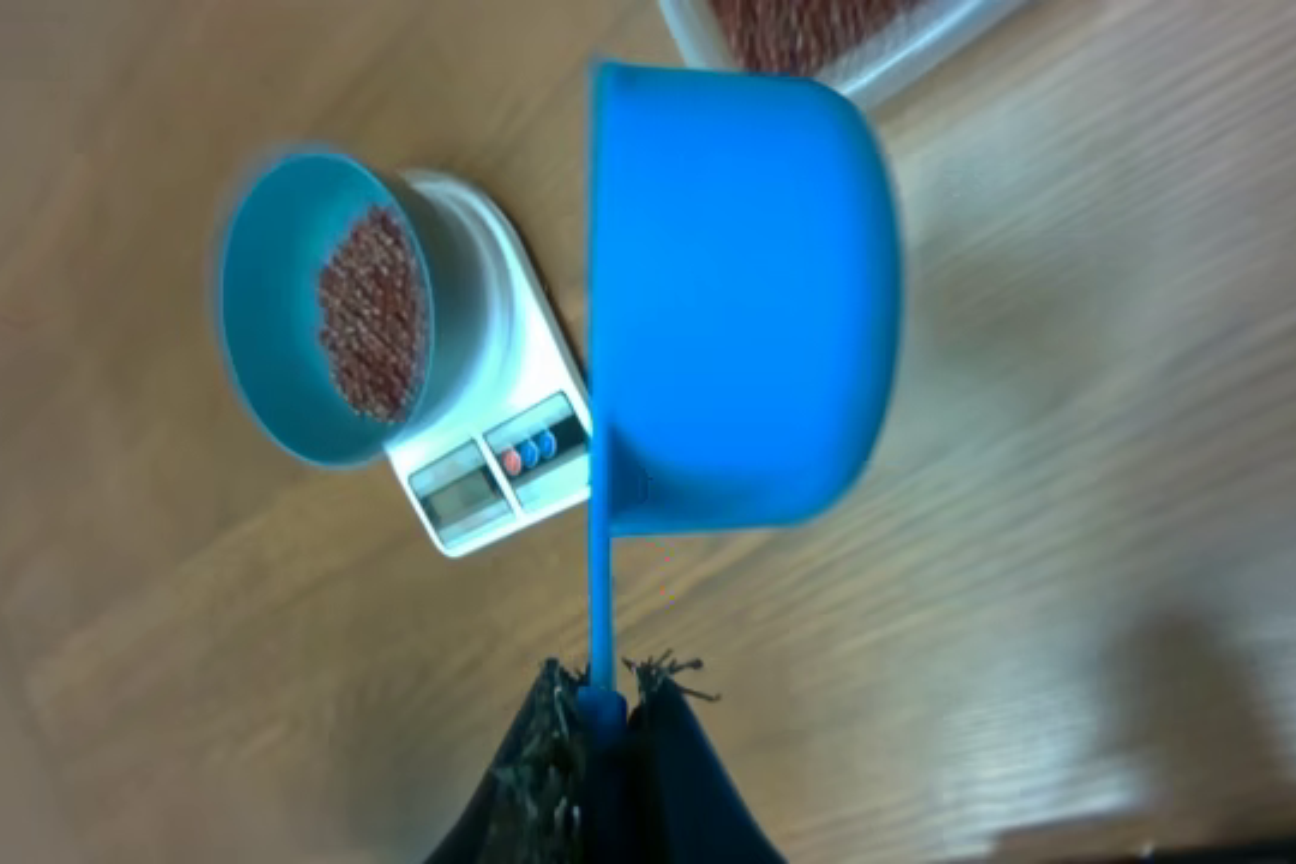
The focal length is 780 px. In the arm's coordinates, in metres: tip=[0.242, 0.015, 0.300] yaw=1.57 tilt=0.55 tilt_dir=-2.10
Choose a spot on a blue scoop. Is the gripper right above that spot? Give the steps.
Blue scoop: pixel (692, 370)
Going straight down, the gripper lands at: (939, 411)
Error right in the picture ≈ 0.003 m
Error up in the picture ≈ 0.041 m
Picture right, in the arm's axes = (cos(yaw), sin(yaw)) = (cos(1.57), sin(1.57)) = (0.001, 1.000)
Picture up, in the arm's axes = (-sin(yaw), cos(yaw)) = (-1.000, 0.001)
Move = error right × picture right + error up × picture up = 0.003 × (0.001, 1.000) + 0.041 × (-1.000, 0.001) = (-0.041, 0.003) m
New position = tip + move = (0.242, 0.015) + (-0.041, 0.003) = (0.201, 0.018) m
Length of the move = √((-0.041)² + 0.003²) = 0.041 m
Lined up (within 0.02 m)? 0.041 ≥ 0.02, so no
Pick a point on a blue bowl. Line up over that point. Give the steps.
Blue bowl: pixel (313, 190)
Going straight down, the gripper lands at: (939, 411)
Error right in the picture ≈ -0.329 m
Error up in the picture ≈ 0.111 m
Picture right, in the arm's axes = (cos(yaw), sin(yaw)) = (cos(1.57), sin(1.57)) = (0.001, 1.000)
Picture up, in the arm's axes = (-sin(yaw), cos(yaw)) = (-1.000, 0.001)
Move = error right × picture right + error up × picture up = -0.329 × (0.001, 1.000) + 0.111 × (-1.000, 0.001) = (-0.111, -0.329) m
New position = tip + move = (0.242, 0.015) + (-0.111, -0.329) = (0.131, -0.314) m
Length of the move = √((-0.111)² + (-0.329)²) = 0.347 m
Lined up before the move (within 0.02 m)? 0.347 ≥ 0.02, so no
